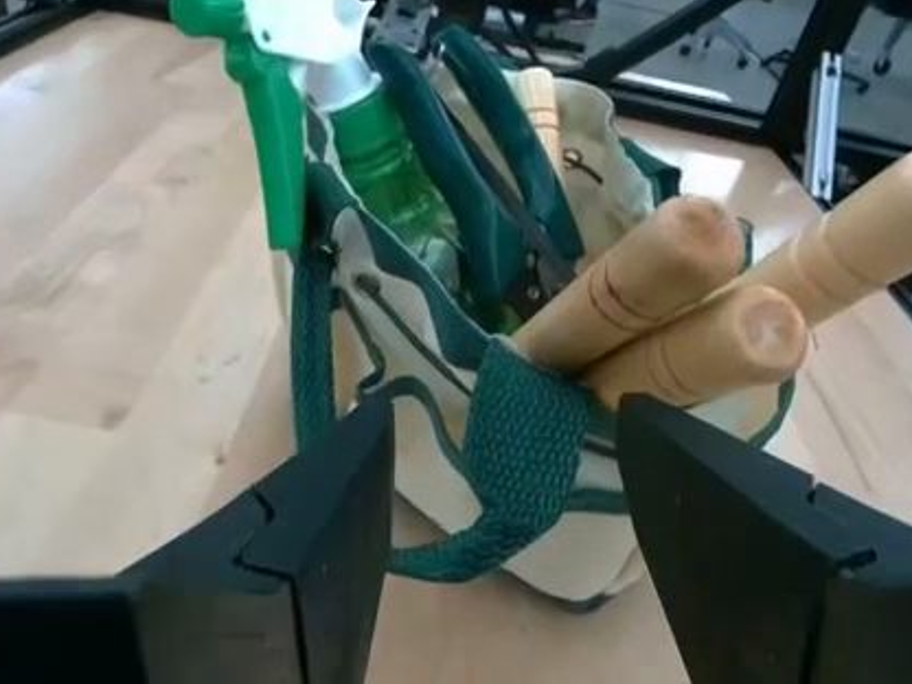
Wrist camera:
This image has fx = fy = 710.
Relative to the jaws and in their own frame, the bag seen at column 505, row 432 is 0.5 centimetres right, 2.5 centimetres down and 3.9 centimetres forward.
For the jaws to point directly at the spray bottle seen at column 286, row 18, the camera frame direction is up.
The approach-axis offset between the TCP and the spray bottle seen at column 286, row 18 is 12.5 centimetres.
Measured left/right from the fingertips, the spray bottle seen at column 286, row 18 sits 5.4 centimetres left.
